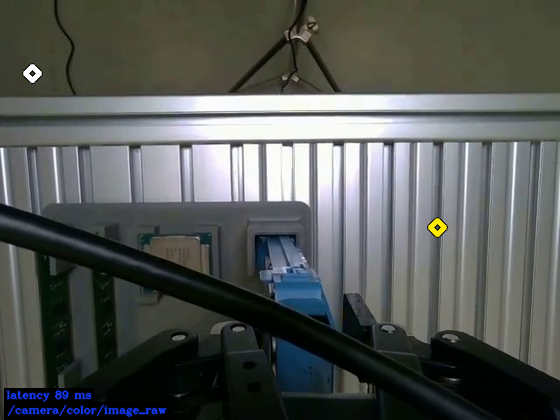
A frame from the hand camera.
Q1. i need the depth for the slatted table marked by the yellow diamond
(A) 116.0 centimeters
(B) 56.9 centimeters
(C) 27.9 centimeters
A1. C

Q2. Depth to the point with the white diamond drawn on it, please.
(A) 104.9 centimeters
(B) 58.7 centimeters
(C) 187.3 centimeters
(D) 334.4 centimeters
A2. A

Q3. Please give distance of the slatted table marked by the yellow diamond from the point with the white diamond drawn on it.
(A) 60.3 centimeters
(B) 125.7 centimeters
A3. B

